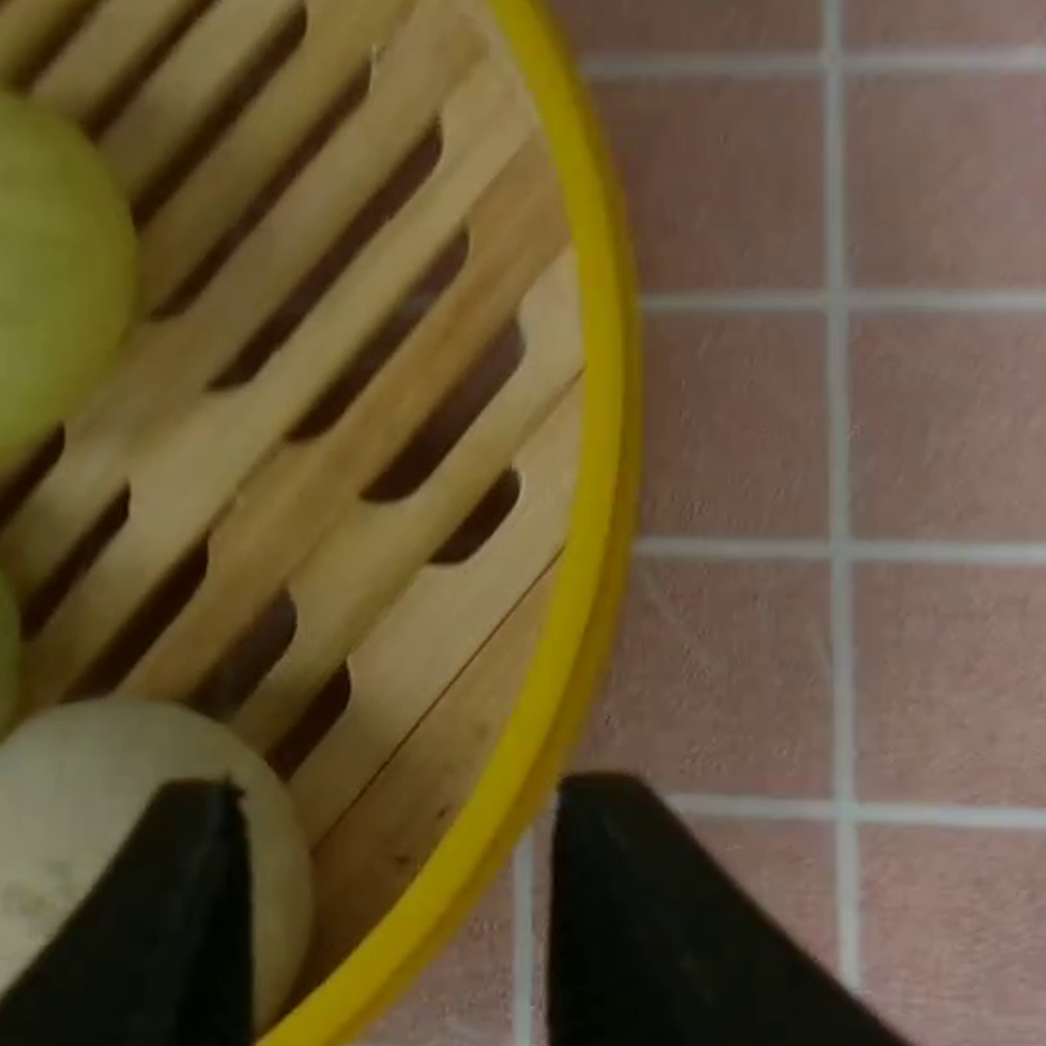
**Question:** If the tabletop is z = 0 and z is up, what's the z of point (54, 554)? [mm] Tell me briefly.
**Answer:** Measured up from the tabletop, point (54, 554) is at 26 millimetres.

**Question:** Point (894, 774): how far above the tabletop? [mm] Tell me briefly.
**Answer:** Relative to the tabletop, the height of point (894, 774) is 0 millimetres.

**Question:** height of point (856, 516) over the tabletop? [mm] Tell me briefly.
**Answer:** Measured up from the tabletop, point (856, 516) is at 0 millimetres.

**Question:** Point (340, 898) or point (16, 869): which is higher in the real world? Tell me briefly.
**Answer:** The one that's higher is point (16, 869).

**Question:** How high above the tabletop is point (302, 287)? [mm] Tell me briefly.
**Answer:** Measured up from the tabletop, point (302, 287) is at 20 millimetres.

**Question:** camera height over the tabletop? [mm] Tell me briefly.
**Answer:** The camera is 277 millimetres above the tabletop.

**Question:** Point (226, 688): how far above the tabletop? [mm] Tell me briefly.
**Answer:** Measured up from the tabletop, point (226, 688) is at 20 millimetres.

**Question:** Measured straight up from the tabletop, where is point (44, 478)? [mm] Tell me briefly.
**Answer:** Point (44, 478) is 23 millimetres above the tabletop.

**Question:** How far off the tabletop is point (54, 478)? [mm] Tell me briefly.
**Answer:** Measured up from the tabletop, point (54, 478) is at 26 millimetres.

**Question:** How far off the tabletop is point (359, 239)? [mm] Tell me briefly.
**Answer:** Measured up from the tabletop, point (359, 239) is at 19 millimetres.

